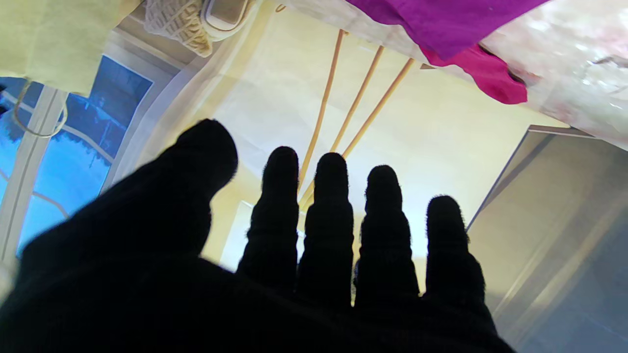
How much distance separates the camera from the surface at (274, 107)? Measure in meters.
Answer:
Approximately 0.617 meters.
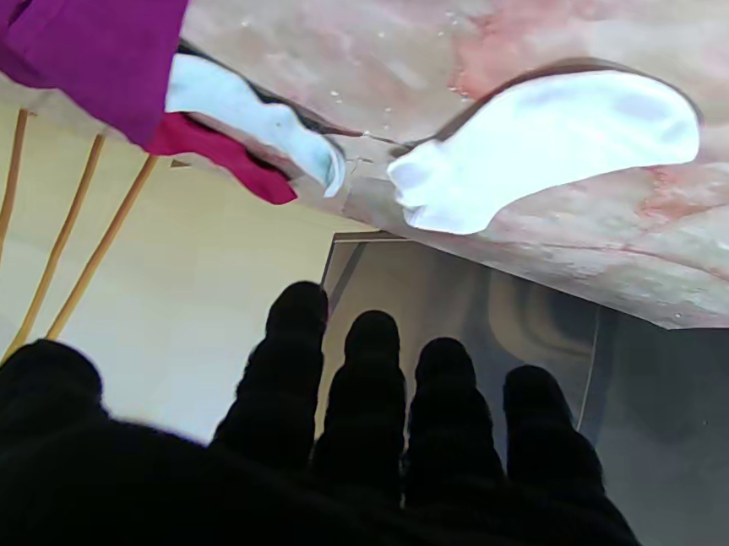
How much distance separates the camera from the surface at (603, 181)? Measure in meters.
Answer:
Approximately 0.258 meters.
